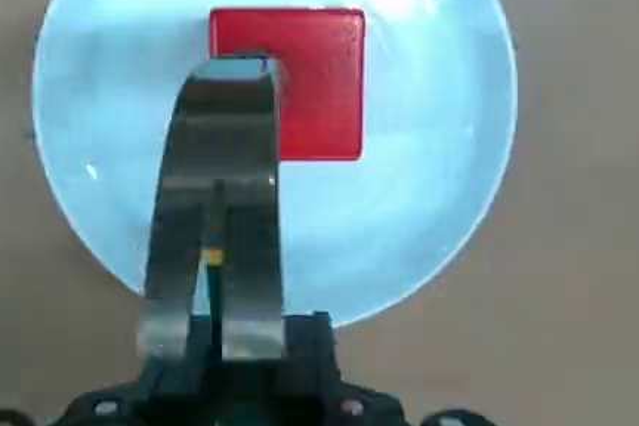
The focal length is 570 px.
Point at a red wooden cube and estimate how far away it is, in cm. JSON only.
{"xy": [318, 89], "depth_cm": 18.5}
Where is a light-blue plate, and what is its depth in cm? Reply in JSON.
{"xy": [438, 110], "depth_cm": 23.5}
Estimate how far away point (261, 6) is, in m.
0.227
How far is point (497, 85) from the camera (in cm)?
22.6
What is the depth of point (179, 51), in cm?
23.0
